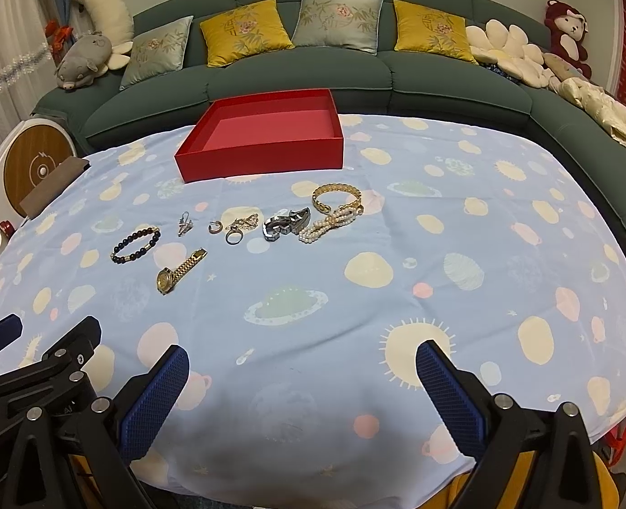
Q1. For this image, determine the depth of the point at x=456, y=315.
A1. 0.228m

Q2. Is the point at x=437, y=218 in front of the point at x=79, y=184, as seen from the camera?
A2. yes

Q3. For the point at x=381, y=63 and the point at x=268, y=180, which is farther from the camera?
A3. the point at x=381, y=63

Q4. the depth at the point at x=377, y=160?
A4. 0.391m

